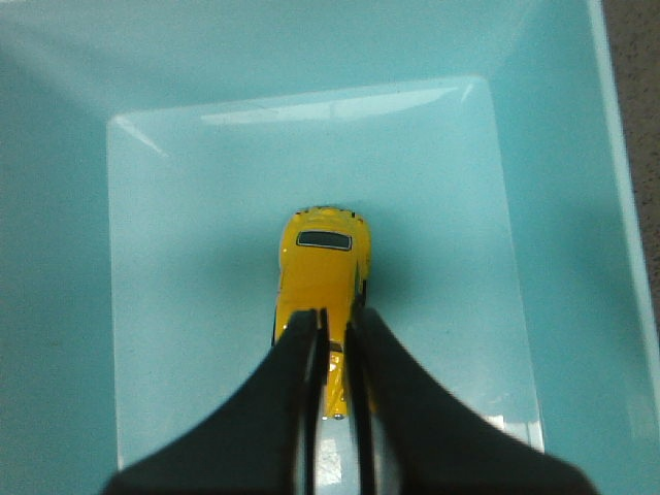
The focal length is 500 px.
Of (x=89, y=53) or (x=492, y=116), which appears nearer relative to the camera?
(x=89, y=53)

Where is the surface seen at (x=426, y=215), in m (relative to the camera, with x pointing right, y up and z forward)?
(0.052, 0.005, 0.277)

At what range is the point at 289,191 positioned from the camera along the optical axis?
0.283 metres

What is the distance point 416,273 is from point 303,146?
9.4cm

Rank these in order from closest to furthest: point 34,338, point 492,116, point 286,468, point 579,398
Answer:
point 286,468 < point 34,338 < point 579,398 < point 492,116

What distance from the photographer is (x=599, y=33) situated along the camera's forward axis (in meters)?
0.190

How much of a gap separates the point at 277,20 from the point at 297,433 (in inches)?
7.12

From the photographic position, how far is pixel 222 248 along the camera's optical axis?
28.0cm

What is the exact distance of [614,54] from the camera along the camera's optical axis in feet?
0.943

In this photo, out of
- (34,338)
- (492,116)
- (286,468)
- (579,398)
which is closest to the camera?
(286,468)

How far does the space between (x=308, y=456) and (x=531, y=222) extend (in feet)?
0.680

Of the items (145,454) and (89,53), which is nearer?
(89,53)

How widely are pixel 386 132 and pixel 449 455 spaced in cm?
23.8

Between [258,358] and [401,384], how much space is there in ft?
0.653

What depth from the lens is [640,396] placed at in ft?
0.603

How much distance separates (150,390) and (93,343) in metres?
0.046

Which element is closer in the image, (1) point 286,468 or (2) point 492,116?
(1) point 286,468

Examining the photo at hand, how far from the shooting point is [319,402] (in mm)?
107

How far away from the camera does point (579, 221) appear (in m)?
0.216

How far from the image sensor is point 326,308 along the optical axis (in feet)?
0.724

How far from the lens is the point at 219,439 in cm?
6.6

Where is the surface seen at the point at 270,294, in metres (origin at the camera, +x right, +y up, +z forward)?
(-0.033, -0.038, 0.275)

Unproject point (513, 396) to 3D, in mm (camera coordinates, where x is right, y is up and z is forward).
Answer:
(93, -88, 261)
